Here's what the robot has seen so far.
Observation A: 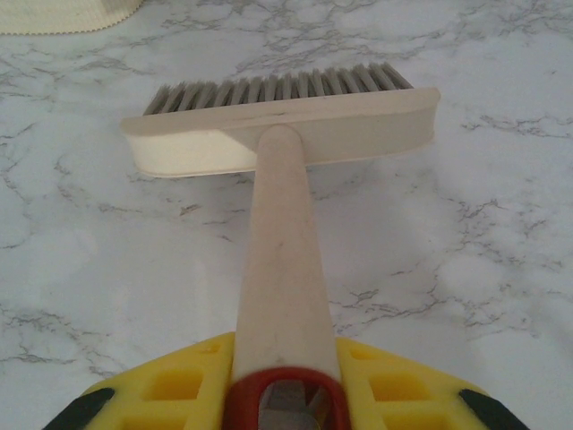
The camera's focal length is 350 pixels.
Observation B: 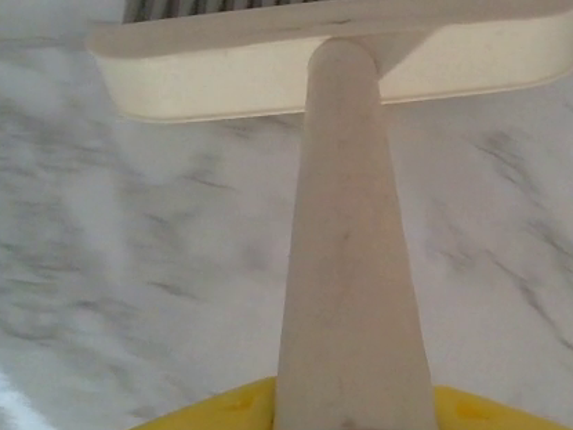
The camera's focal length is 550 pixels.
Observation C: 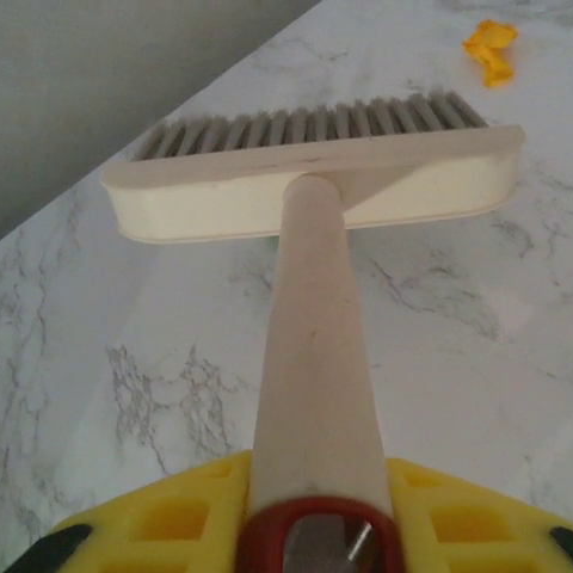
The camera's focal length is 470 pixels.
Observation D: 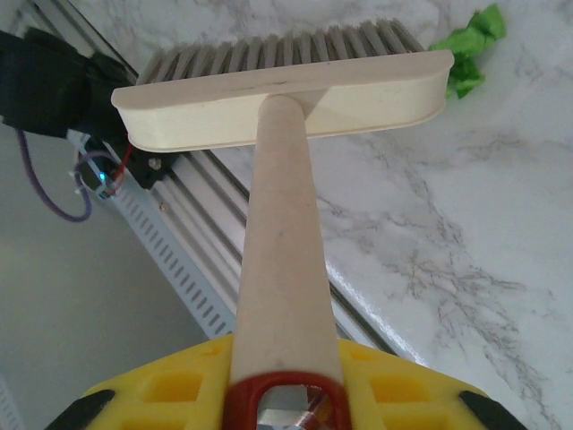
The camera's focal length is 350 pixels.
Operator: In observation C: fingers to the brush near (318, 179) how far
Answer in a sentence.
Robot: It measures 3.9 inches.
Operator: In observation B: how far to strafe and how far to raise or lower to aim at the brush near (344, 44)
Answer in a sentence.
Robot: Go 0.2 inches to the left and 1.9 inches up.
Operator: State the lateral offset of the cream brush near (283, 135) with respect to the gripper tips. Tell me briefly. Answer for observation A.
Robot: Maybe 0.1 inches to the left.
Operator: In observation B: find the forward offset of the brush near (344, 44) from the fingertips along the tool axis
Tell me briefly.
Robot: Approximately 3.5 inches.
